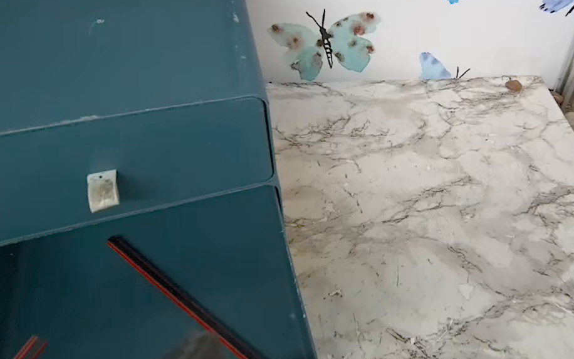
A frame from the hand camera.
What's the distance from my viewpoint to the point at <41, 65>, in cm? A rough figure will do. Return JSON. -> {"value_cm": 29}
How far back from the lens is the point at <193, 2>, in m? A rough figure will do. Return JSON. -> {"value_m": 0.32}
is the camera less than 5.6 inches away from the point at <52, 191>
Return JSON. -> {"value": false}
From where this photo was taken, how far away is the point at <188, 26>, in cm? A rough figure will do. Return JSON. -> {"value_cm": 30}
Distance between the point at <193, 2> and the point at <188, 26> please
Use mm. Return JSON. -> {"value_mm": 32}
